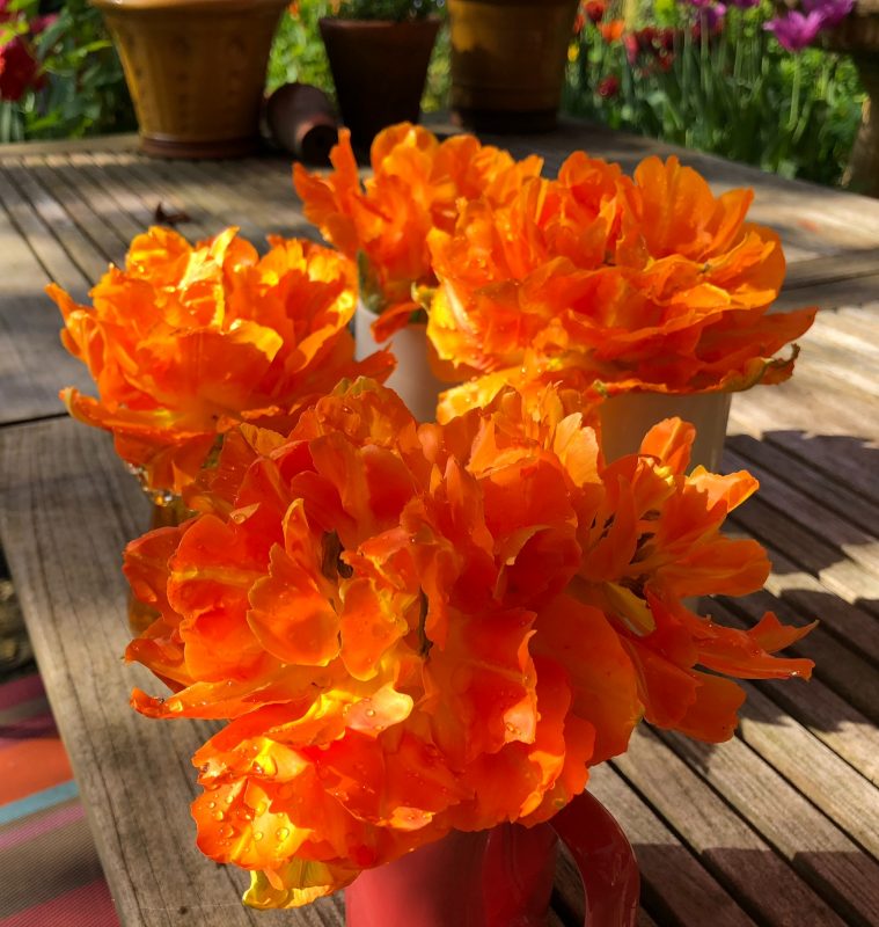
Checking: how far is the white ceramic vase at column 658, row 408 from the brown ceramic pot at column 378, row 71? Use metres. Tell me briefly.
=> 1.067 metres or so.
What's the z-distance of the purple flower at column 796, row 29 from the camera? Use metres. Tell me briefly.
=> It's about 2.154 metres away.
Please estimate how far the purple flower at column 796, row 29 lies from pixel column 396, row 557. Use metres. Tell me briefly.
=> Just about 1.515 metres.
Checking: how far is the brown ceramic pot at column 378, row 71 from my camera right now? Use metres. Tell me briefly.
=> I'd estimate 1.968 metres.
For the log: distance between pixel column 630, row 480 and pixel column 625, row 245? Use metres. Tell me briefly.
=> About 0.176 metres.
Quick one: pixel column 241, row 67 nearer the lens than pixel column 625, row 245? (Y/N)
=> N
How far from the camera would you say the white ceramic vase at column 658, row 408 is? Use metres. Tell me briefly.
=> Its depth is about 1.008 metres.
